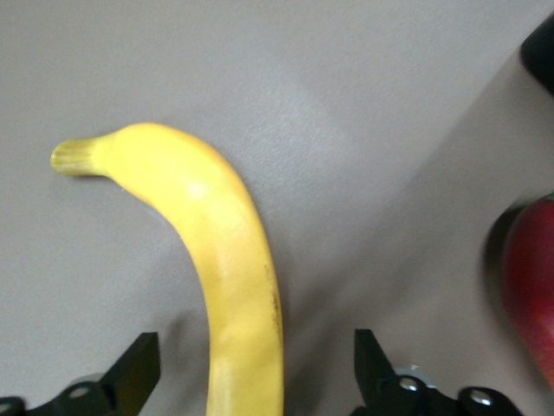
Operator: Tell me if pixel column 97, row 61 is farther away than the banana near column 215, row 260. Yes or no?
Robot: yes
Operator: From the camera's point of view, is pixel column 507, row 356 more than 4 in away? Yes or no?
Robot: yes
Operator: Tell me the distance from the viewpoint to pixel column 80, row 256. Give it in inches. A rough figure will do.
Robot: I'd estimate 7 in.
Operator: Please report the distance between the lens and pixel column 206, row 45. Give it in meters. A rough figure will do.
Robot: It's about 0.18 m away.
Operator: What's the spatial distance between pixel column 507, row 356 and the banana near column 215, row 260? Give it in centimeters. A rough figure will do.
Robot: 16 cm
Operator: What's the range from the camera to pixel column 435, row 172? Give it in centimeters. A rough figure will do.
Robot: Approximately 18 cm.
